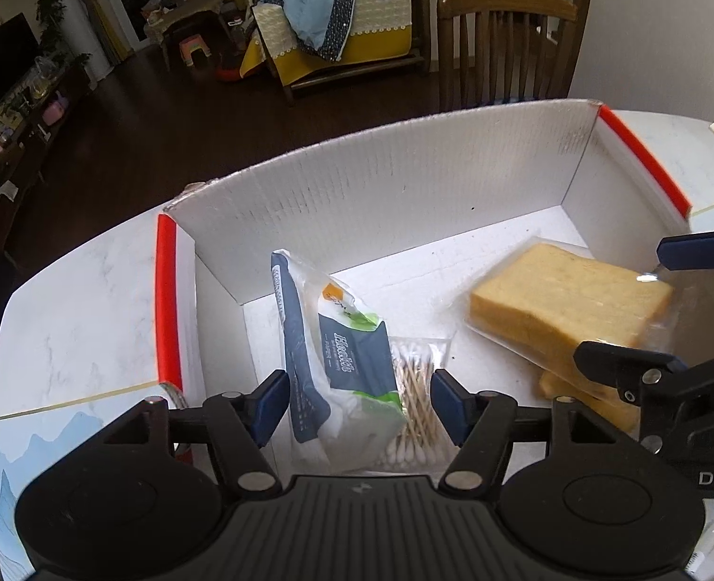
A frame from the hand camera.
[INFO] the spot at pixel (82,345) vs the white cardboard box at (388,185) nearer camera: The white cardboard box at (388,185).
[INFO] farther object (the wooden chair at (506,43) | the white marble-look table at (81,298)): The wooden chair.
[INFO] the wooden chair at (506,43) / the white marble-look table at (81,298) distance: 104.4cm.
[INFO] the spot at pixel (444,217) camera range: 23.4cm.
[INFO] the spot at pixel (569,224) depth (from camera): 24.8cm.
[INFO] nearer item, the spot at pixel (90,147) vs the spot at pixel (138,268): The spot at pixel (138,268).
